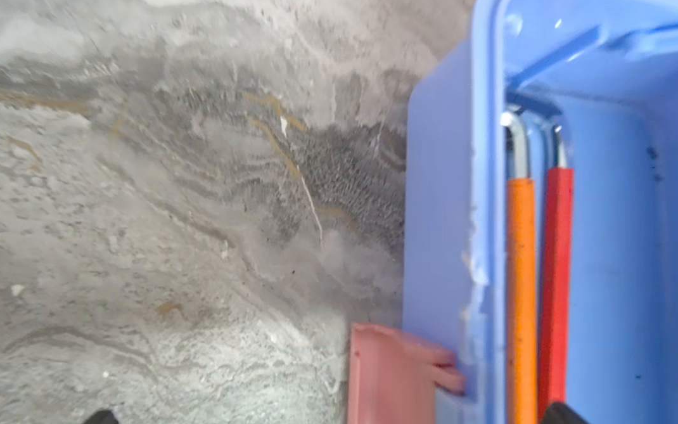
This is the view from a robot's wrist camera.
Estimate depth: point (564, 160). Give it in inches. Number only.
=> 7.3
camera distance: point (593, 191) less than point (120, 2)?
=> No.
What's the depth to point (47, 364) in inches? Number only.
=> 6.0
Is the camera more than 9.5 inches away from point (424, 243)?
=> No.
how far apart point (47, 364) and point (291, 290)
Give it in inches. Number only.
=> 3.5
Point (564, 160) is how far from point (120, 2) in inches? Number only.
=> 7.7
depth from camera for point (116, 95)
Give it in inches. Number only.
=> 6.4
